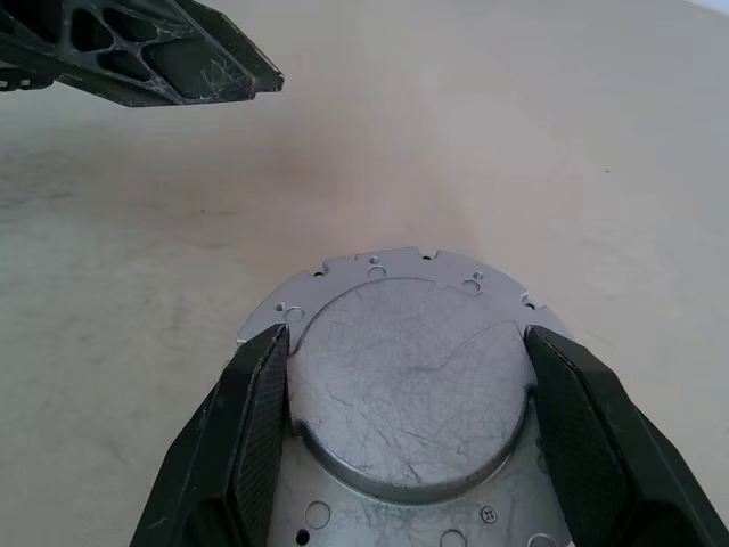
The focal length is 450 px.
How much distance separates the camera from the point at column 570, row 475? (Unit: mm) 78
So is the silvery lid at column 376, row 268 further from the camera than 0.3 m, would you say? No.
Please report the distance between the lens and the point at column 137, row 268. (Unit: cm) 16.3
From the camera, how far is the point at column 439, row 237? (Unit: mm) 174
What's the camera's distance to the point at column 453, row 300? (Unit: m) 0.108
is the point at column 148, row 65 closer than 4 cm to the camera No.
